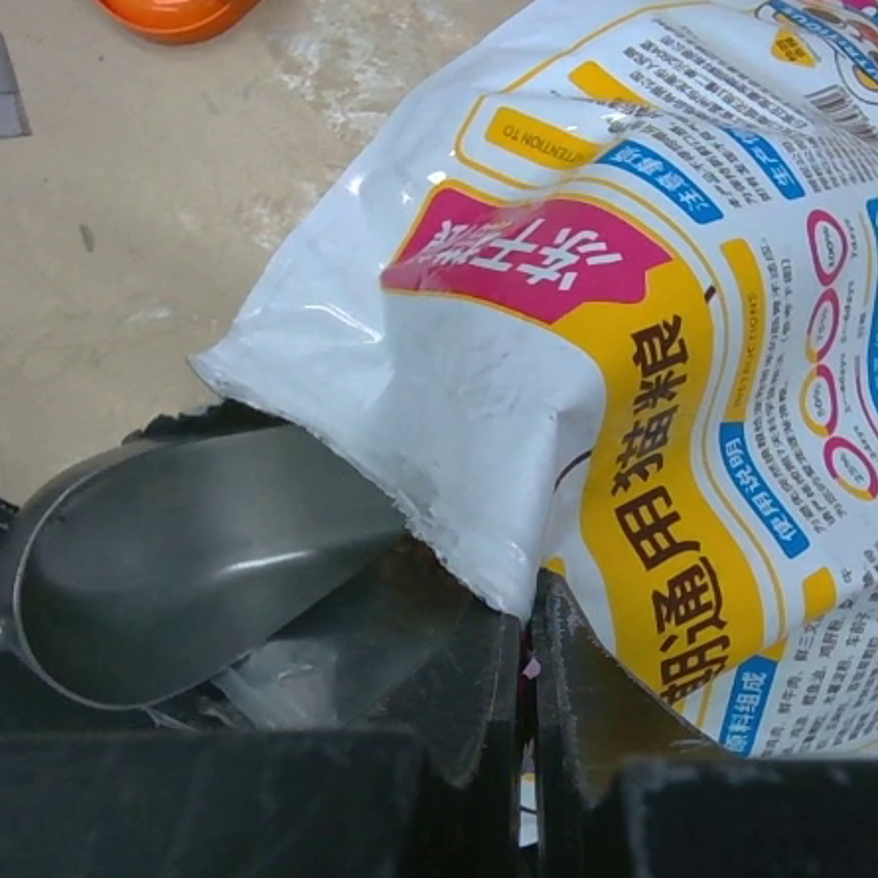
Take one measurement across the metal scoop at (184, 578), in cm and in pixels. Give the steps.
True size ≈ 7.4 cm
Opposite edges: (103, 456), (237, 657)
Size in pixels = √((237 - 103)² + (657 - 456)²) = 242 px
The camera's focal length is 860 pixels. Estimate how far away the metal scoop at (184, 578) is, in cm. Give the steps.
Depth = focal length · true size / size in pixels = 860 · 7.4 / 242 = 26.3 cm
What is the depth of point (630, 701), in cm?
9.0
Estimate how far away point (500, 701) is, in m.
0.090
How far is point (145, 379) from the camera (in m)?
0.430
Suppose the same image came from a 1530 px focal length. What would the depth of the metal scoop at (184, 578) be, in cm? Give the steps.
Depth = focal length · true size / size in pixels = 1530 · 7.4 / 242 = 46.8 cm
